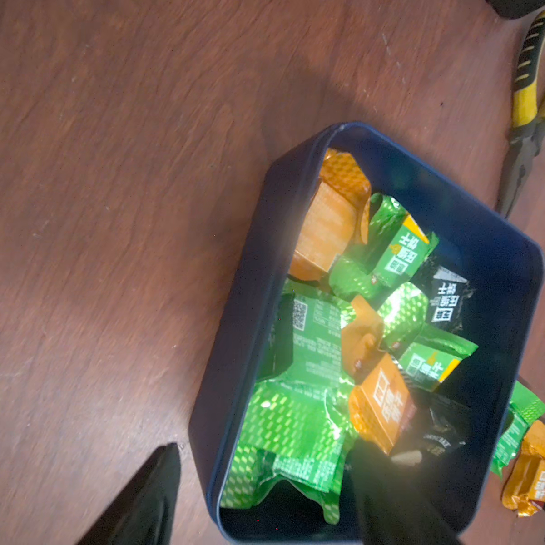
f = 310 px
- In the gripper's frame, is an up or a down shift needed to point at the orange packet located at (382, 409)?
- down
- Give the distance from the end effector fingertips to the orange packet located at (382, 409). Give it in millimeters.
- 106mm
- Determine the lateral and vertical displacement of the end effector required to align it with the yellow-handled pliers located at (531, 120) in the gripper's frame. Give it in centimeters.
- right by 21.7cm, up by 8.3cm
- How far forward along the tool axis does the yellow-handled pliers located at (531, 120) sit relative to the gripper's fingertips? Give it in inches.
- 8.6in
